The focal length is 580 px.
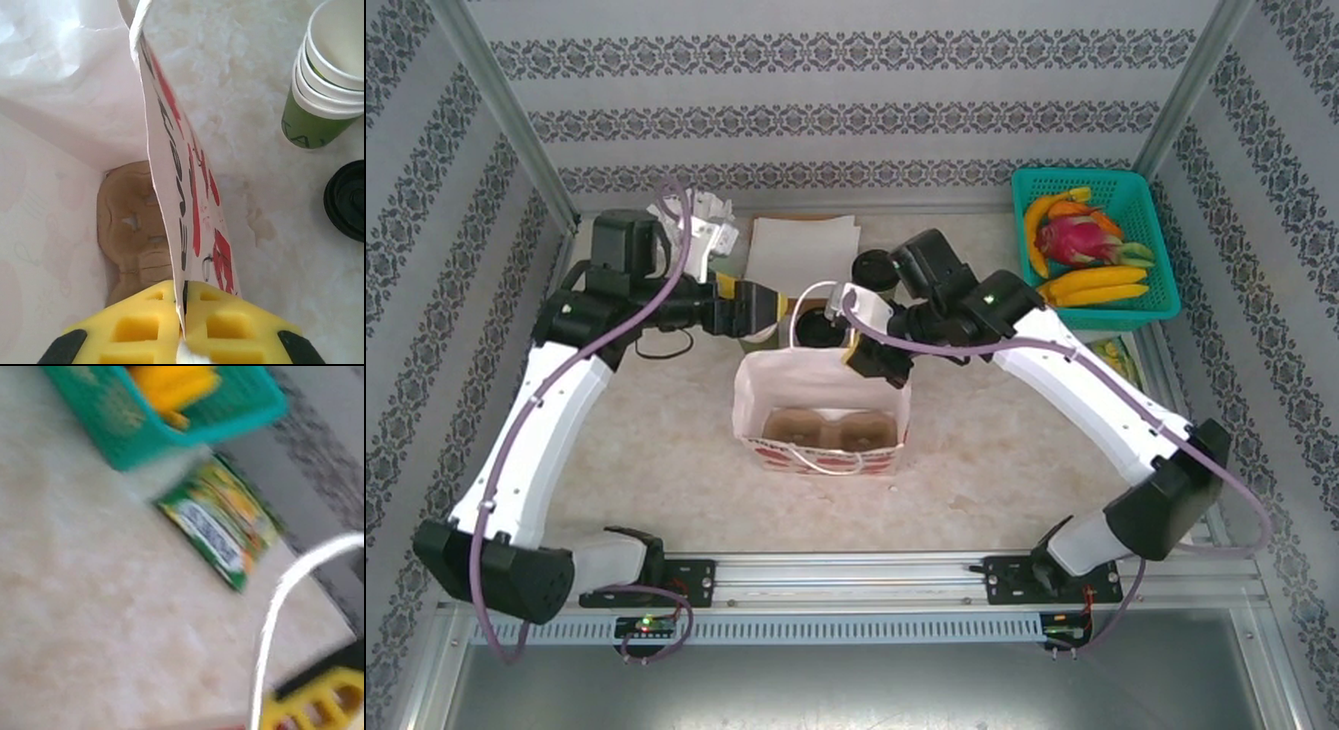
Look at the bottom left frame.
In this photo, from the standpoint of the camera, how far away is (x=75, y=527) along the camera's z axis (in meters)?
0.57

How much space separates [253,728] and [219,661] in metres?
0.40

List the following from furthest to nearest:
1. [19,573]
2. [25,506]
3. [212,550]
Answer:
[212,550], [25,506], [19,573]

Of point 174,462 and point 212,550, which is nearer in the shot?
point 212,550

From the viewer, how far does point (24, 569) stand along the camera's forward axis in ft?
1.66

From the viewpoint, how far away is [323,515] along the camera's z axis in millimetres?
833

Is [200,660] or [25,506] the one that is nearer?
[25,506]

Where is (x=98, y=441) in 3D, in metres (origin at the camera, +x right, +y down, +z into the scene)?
(-0.093, -0.117, 0.645)

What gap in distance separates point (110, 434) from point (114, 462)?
33mm

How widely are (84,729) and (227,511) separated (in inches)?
12.82

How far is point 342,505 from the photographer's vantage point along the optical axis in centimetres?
81.4

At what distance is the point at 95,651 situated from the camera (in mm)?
506

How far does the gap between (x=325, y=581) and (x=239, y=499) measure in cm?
23.0

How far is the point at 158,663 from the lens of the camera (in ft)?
1.78

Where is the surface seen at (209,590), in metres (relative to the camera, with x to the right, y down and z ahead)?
(0.030, 0.048, 0.643)

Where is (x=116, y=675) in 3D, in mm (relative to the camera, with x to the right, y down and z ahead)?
(-59, 114, 507)

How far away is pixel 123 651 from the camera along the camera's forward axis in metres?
0.53

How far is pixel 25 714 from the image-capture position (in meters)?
0.43

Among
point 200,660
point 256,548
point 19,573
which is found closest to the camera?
point 19,573

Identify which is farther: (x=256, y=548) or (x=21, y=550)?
(x=256, y=548)

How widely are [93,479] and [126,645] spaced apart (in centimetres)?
19.2

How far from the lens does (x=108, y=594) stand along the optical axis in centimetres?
55.0

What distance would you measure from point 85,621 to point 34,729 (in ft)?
0.38
